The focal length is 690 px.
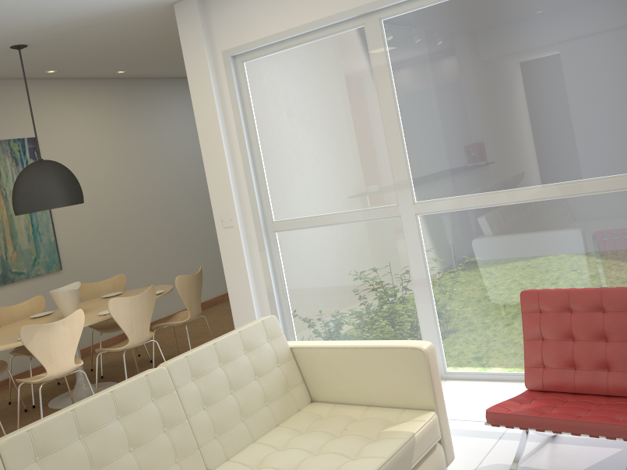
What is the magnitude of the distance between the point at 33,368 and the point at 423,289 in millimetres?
4630

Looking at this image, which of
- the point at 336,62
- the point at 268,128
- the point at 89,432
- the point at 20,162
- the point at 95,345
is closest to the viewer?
the point at 89,432

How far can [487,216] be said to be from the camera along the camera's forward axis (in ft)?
15.0

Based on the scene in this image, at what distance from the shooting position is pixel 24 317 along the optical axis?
268 inches

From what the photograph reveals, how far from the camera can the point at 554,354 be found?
3.51 metres

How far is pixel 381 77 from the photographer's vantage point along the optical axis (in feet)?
15.7

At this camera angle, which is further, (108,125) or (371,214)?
(108,125)

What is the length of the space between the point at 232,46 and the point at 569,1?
263cm

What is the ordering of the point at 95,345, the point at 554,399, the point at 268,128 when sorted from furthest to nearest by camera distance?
the point at 95,345 → the point at 268,128 → the point at 554,399

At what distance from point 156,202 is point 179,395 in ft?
20.3

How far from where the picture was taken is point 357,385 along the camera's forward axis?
3528 millimetres

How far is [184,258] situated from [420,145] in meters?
5.31

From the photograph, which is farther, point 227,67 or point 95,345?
point 95,345

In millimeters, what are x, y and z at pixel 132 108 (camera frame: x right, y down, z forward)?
(-2322, -1626, 8822)

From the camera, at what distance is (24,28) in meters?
5.57

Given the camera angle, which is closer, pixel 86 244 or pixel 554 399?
pixel 554 399

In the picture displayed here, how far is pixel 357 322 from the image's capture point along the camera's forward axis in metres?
5.33

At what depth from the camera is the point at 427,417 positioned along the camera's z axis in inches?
127

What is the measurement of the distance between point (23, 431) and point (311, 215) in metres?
3.11

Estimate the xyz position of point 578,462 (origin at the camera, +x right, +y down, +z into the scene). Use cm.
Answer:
(130, 111, 345)

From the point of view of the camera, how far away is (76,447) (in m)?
2.70

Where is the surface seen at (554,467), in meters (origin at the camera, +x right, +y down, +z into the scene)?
(1.18, 1.13, 3.45)

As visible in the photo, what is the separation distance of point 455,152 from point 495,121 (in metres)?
0.35
